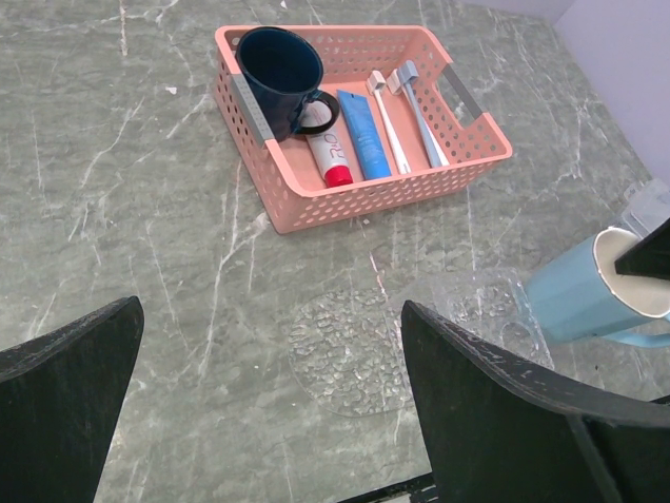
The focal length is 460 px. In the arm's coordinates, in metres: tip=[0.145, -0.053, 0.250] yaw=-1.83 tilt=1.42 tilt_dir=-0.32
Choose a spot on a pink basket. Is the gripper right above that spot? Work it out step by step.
Pink basket: at (350, 207)
Going straight down, the gripper lands at: (172, 427)
Offset right in the image ≈ 0.143 m
Offset up in the image ≈ 0.214 m
Image right, in the arm's axes = (cos(yaw), sin(yaw)) = (cos(-1.83), sin(-1.83)) = (-0.256, -0.967)
Image up, in the arm's axes = (-sin(yaw), cos(yaw)) = (0.967, -0.256)
Move = offset right * image right + offset up * image up = 0.143 * (-0.256, -0.967) + 0.214 * (0.967, -0.256) = (0.170, -0.193) m
Target = tip + move = (0.145, -0.053) + (0.170, -0.193) = (0.315, -0.246) m
Distance to move = sqrt(0.170^2 + (-0.193)^2) = 0.257 m
Lined up (within 0.02 m)? 0.257 >= 0.02, so no
